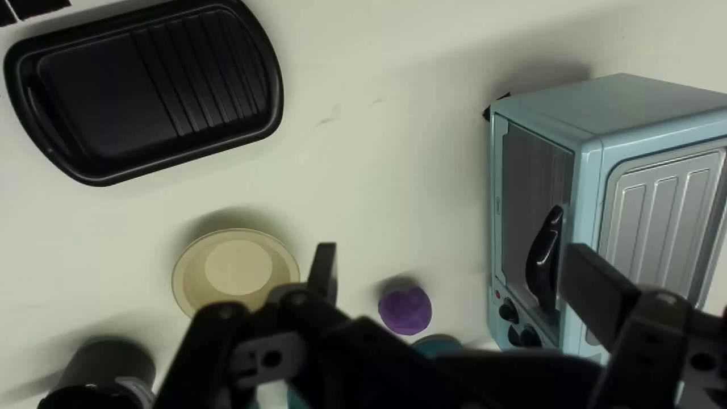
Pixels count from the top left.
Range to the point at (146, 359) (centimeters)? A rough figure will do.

58 centimeters.

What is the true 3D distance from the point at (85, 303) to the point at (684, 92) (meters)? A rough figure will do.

0.75 meters.

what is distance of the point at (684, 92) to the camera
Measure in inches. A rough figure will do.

18 inches.

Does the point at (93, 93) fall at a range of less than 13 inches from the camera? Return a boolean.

False

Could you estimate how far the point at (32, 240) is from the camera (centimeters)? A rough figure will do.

49 centimeters.

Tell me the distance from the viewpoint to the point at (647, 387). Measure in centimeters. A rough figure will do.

8 centimeters.

